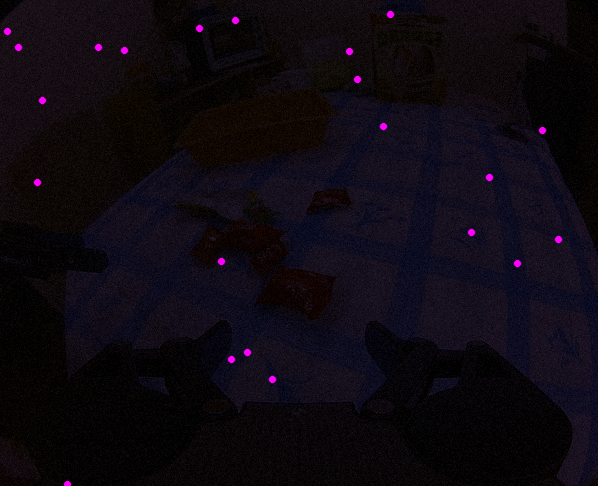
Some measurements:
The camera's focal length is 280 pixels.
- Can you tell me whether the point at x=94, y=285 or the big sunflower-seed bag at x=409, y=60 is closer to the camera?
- The point at x=94, y=285
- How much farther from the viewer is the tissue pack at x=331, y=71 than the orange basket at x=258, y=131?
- 284 mm
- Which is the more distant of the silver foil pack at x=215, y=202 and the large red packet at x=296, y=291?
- The silver foil pack
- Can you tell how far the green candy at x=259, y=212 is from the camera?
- 324 mm
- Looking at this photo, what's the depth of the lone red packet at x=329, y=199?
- 324 mm
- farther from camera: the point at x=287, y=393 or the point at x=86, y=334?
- The point at x=86, y=334
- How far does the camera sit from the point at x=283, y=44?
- 1235 mm
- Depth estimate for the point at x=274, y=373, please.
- 206 mm
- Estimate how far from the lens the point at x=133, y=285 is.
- 291 mm
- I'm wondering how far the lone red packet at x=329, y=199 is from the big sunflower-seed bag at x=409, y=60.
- 507 mm
